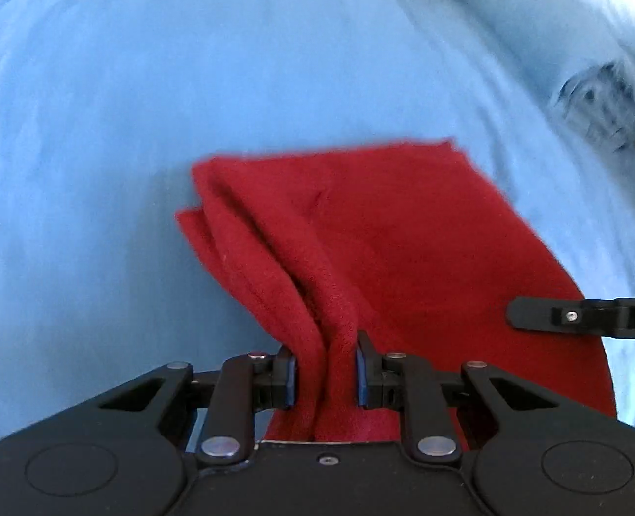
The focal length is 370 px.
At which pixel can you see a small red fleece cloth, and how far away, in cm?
(398,231), 21.3 cm

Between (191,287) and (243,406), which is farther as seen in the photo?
(191,287)

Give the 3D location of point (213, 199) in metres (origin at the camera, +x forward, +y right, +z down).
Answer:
(0.188, -0.056, -0.031)

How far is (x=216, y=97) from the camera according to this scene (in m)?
0.27

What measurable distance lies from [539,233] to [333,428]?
1.033ft

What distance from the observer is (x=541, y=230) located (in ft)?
1.09

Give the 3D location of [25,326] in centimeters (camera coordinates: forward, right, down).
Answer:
(15.2, -16.3, 3.9)

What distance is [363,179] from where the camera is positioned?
23.9 cm

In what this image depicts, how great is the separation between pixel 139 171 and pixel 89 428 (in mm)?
196

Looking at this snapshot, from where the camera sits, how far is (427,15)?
1.633ft

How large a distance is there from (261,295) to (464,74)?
45.0 cm

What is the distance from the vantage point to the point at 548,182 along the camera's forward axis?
37.8 centimetres

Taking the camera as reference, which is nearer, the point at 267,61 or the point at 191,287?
the point at 191,287

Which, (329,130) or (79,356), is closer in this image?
(79,356)

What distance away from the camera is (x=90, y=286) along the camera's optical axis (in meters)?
0.18

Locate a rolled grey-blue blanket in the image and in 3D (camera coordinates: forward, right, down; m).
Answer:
(555, 30), at (0.428, 0.402, -0.388)

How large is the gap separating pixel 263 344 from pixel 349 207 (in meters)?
0.10

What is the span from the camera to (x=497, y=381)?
8.4 centimetres

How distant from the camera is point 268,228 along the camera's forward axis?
16.8cm

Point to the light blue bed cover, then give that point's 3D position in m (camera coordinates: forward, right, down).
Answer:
[186, 89], at (0.259, -0.107, -0.137)
